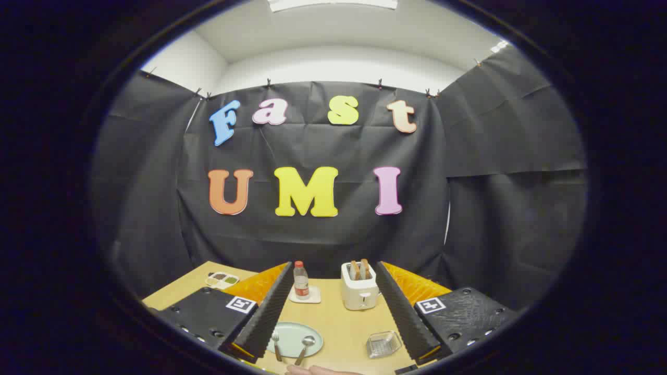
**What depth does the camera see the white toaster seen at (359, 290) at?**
around 18.2in

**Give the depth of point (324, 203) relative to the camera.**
around 35.7in

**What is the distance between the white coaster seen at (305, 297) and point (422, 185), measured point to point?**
around 36.4in

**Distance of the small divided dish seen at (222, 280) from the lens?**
around 21.7in

